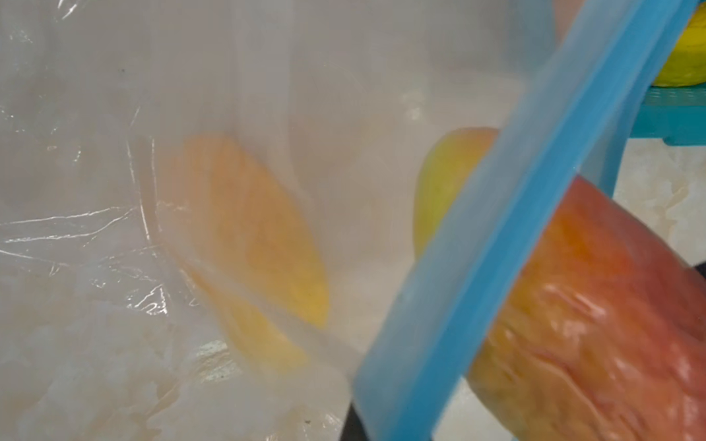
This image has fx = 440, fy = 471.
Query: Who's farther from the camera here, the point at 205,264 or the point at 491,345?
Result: the point at 205,264
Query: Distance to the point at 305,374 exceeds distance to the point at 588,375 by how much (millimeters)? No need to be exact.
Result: 198 mm
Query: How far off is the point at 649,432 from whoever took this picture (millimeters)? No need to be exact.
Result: 86 mm
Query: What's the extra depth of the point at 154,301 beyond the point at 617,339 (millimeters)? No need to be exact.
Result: 193 mm
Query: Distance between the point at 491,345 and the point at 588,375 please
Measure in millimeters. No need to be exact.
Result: 19 mm
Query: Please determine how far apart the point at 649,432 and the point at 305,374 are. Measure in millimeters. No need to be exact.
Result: 222 mm
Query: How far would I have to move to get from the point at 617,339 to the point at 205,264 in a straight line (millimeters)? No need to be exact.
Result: 233 mm
